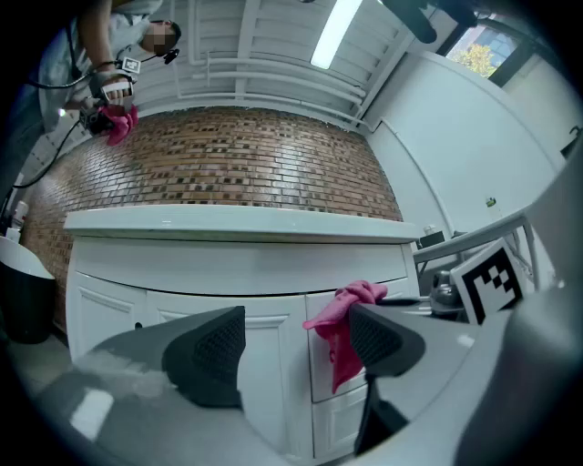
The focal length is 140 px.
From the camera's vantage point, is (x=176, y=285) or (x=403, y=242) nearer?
(x=176, y=285)

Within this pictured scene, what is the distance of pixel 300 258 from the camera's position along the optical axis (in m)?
0.25

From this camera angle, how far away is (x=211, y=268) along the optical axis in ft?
0.67

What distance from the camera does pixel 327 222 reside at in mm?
238

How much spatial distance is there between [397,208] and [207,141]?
188.4 centimetres

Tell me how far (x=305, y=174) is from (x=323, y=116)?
1280 millimetres

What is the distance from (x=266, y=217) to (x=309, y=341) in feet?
0.73

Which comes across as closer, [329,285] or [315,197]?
[329,285]

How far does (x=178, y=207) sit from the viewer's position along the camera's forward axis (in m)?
0.18

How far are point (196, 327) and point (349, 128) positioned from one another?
228.7 centimetres

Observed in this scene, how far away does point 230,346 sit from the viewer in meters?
0.06

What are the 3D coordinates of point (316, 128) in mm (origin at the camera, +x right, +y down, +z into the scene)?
(253, -1212, 1328)

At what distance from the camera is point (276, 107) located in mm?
1307

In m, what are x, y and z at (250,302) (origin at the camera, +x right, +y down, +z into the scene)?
(-0.071, 0.109, 0.202)

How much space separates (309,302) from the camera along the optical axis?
22.3 centimetres

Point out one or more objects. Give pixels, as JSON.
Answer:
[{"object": "cloth", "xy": [342, 318]}]

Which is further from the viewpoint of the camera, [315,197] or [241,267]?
[315,197]

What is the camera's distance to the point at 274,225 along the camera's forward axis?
0.21 metres
